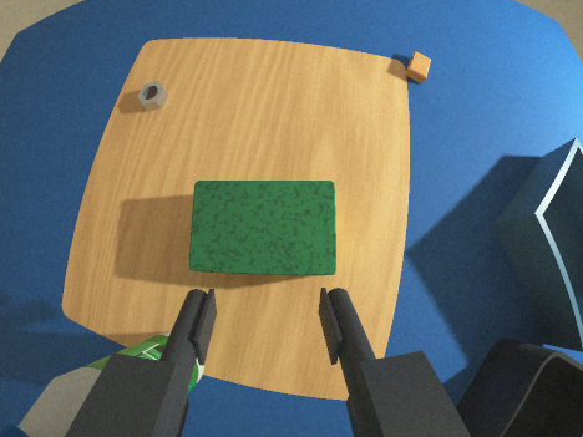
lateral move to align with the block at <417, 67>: right 0.15 meters
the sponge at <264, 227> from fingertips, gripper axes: left 0.00 meters; up 0.01 meters; forward 0.07 meters
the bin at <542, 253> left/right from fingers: right 0.23 meters
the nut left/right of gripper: left
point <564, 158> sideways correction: right 0.28 meters
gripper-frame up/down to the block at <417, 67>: up 0.14 meters
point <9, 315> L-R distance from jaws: left 0.31 meters
